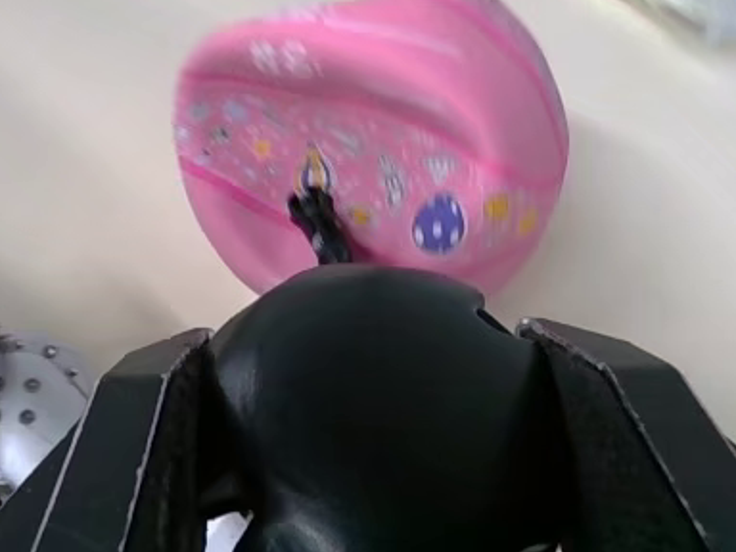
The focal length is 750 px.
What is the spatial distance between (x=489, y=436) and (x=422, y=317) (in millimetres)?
16

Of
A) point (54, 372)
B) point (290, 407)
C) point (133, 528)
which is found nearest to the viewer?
point (133, 528)

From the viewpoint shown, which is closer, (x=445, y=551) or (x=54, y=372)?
(x=445, y=551)

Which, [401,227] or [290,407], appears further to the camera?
[401,227]

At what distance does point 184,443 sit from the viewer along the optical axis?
0.08m

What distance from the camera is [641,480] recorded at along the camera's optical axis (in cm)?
6.7

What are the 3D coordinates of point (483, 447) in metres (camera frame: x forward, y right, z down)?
(0.079, 0.012, 0.018)

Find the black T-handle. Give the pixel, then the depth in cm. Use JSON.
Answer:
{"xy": [374, 453], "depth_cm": 7.6}

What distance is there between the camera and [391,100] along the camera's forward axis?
293 mm

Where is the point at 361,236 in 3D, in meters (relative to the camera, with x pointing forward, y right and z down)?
(0.305, -0.003, -0.016)

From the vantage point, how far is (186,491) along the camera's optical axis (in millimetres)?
77

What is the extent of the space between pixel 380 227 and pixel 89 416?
23.8cm

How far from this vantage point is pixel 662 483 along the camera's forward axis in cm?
6.4

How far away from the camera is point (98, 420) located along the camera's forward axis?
68mm

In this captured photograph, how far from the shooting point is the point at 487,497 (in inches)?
3.02

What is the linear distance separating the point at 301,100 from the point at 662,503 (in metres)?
0.27

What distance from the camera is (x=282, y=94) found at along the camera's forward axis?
12.34 inches

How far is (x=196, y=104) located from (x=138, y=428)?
0.913 ft
